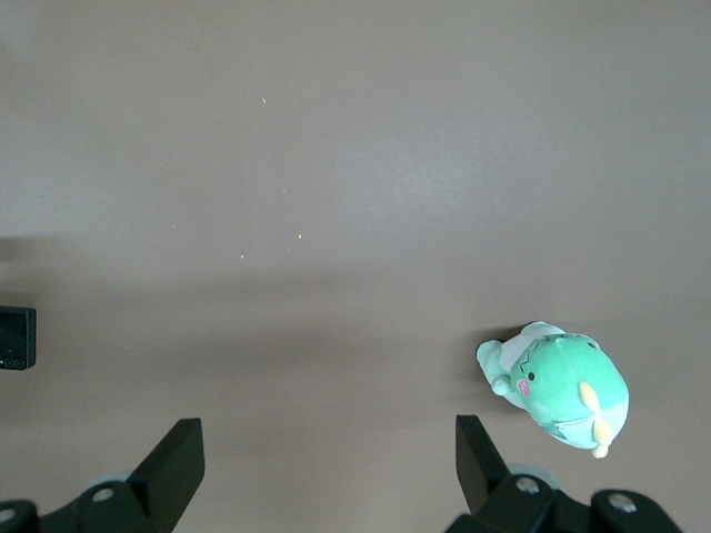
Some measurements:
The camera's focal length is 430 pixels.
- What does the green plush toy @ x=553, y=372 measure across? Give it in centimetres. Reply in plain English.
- The green plush toy @ x=553, y=372 has a width of 9.8 cm.
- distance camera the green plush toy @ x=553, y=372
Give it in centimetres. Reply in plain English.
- Looking through the camera, the green plush toy @ x=553, y=372 is about 41.4 cm away.
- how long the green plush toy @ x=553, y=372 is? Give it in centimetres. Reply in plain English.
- The span of the green plush toy @ x=553, y=372 along its longest direction is 14.6 cm.
